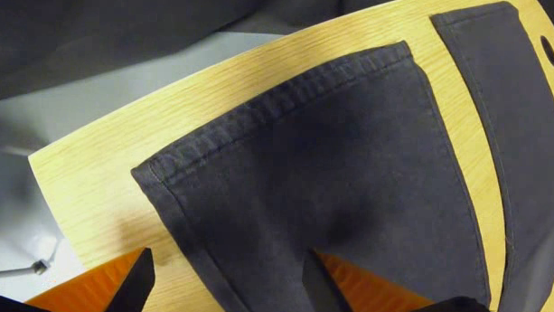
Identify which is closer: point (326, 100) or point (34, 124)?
point (326, 100)

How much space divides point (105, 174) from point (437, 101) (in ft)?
0.848

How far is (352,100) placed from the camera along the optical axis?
0.188 meters

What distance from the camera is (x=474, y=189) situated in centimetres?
22.4

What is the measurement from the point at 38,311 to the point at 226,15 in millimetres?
863

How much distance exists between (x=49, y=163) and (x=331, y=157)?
0.633 ft

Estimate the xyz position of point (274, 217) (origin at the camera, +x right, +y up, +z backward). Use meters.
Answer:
(-0.001, -0.045, -0.182)

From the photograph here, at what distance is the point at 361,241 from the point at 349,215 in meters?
0.026

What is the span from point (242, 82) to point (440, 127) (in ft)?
0.529

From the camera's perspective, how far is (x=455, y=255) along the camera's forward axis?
8.28 inches

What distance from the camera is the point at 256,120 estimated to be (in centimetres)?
17.7

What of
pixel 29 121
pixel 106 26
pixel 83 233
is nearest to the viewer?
pixel 83 233

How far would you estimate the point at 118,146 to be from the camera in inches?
6.43

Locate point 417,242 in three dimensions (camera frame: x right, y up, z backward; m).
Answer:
(0.113, -0.078, -0.201)

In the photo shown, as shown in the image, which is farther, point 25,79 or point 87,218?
point 25,79

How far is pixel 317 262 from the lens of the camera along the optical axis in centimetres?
14.4

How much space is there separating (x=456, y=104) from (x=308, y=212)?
0.169 m

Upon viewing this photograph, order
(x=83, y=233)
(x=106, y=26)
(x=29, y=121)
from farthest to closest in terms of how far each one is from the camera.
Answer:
(x=29, y=121), (x=106, y=26), (x=83, y=233)

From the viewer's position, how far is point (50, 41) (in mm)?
477

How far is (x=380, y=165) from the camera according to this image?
0.639ft

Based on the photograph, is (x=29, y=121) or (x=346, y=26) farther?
(x=29, y=121)

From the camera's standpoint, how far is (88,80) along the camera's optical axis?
33.46 inches

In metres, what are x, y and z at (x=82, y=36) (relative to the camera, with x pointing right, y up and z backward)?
(-0.471, 0.335, -0.538)
